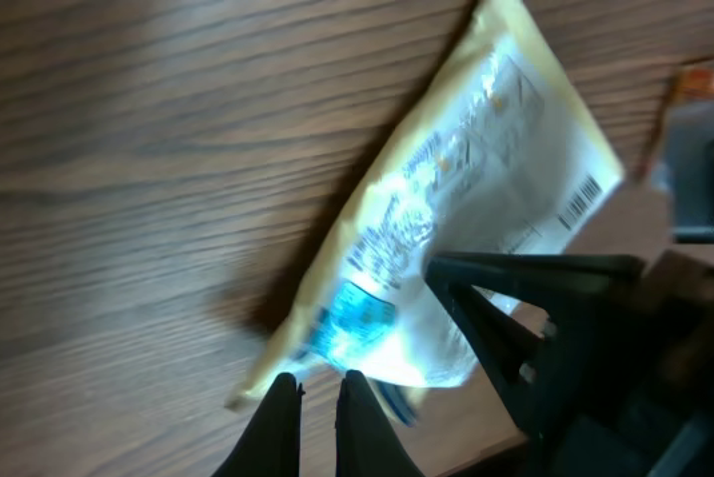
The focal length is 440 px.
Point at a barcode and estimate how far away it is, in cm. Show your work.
Location: (590, 189)
Edge pixels: (563, 224), (596, 180)
Apparent size = √((596 - 563)² + (224 - 180)²) = 55 px
True size ≈ 2.6 cm
Depth = focal length · true size / apparent size = 440 · 2.6 / 55 = 20.8 cm
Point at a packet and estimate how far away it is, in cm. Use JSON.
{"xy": [494, 173], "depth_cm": 19.6}
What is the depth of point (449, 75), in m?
0.18
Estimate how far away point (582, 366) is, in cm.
14.3
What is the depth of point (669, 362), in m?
0.12
